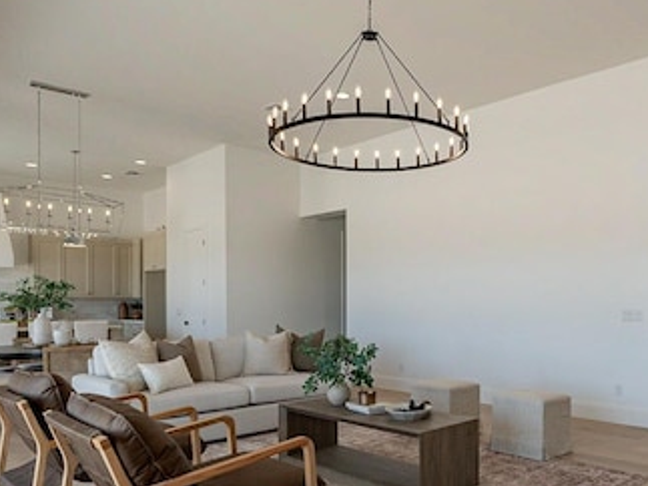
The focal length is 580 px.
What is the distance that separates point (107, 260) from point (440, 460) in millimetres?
10037

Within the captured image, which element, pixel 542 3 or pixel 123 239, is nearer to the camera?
pixel 542 3

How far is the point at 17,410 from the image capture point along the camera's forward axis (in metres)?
3.11

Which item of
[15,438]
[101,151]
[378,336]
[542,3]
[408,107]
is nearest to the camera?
[542,3]

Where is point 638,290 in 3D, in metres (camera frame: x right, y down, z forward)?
(2.97, 0.44, 5.04)

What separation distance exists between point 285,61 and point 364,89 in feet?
3.50

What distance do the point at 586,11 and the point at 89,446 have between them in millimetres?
4342

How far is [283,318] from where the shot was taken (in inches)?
352

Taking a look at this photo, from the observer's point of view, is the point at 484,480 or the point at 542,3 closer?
the point at 484,480

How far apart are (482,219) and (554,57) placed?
6.52 feet

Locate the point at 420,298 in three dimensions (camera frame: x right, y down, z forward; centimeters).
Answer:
(127, 72, 732)

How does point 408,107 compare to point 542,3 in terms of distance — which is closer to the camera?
point 542,3

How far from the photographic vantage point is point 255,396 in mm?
5127

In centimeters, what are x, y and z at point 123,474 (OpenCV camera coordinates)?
(-70, 83, 213)

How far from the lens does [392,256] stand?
7.76m

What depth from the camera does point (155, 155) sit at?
30.8 feet

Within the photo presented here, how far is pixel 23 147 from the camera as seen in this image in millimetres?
9296

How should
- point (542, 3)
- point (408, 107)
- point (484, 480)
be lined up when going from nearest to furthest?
point (484, 480), point (542, 3), point (408, 107)

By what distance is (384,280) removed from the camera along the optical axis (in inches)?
310

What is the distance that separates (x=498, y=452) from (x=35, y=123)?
22.4ft

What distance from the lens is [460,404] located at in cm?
492

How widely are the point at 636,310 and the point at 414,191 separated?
327cm

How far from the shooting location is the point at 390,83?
19.7ft
